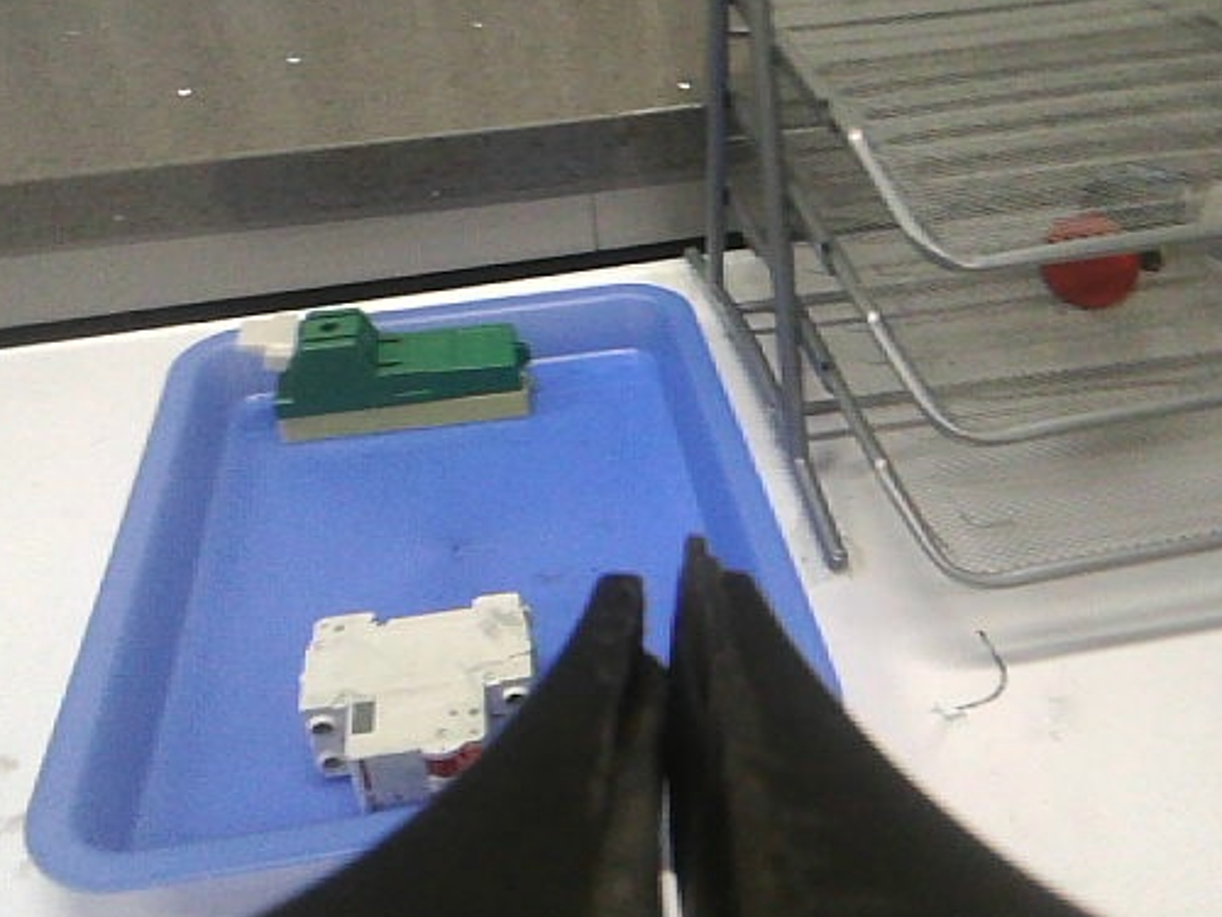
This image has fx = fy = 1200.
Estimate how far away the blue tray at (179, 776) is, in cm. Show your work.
True size ≈ 26.8 cm
Opposite edges: (76, 668), (740, 435)
Size in the image = sqrt((740 - 76)^2 + (668 - 435)^2) = 704 px
Depth = focal length * true size / size in the image = 1200 * 26.8 / 704 = 45.7 cm
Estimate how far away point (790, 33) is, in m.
0.58
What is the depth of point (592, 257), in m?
0.72
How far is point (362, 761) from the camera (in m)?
0.38
